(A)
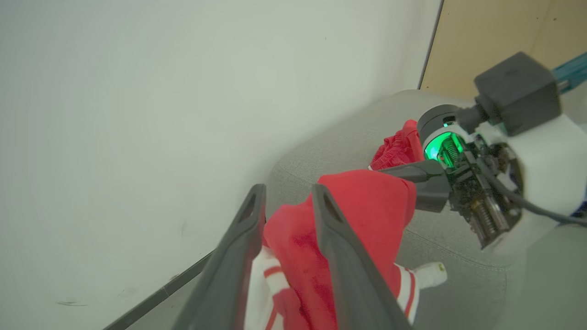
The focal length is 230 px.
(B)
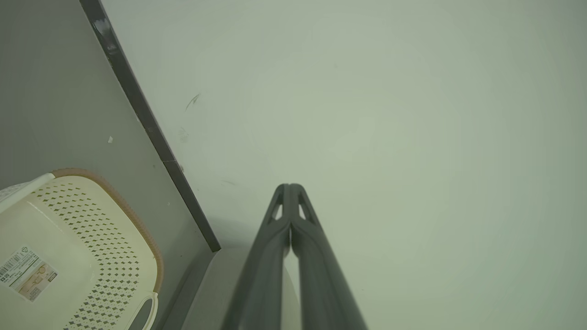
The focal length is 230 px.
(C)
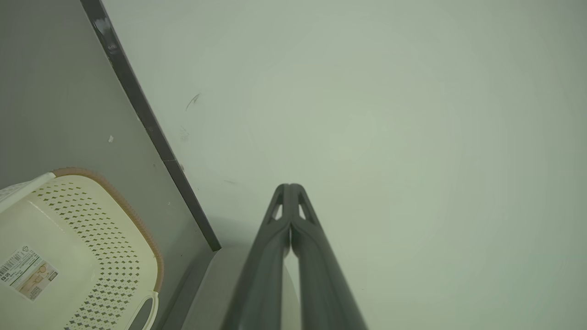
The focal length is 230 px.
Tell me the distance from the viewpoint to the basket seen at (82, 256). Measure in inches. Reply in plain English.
Close to 15.8 inches.
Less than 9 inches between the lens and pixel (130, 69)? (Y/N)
N
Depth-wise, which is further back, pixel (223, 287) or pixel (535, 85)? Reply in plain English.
Pixel (223, 287), I'd say.
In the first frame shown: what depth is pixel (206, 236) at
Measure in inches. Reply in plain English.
Somewhere near 24.2 inches.
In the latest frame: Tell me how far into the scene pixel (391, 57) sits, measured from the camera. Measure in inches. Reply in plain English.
17.7 inches, roughly.
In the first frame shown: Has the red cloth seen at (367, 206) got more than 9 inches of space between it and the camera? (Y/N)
N
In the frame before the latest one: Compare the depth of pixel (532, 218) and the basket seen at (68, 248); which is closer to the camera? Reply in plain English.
The basket seen at (68, 248) is nearer the lens.
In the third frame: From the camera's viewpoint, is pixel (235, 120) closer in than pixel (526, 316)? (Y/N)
Y
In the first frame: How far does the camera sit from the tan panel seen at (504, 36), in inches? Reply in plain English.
42.2 inches from the camera.
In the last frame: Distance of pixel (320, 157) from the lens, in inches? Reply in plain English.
I'd estimate 23.3 inches.
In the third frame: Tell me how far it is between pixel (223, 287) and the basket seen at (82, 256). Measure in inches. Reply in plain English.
Roughly 12.9 inches in a straight line.
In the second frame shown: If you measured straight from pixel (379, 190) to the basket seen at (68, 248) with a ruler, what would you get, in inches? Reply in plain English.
The distance is about 27.6 inches.
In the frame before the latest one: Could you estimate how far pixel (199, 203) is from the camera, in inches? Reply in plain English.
I'd say 28.8 inches.
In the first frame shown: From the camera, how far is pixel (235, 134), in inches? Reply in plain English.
That's 22.3 inches.
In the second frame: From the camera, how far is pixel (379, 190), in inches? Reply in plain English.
Looks like 24.5 inches.
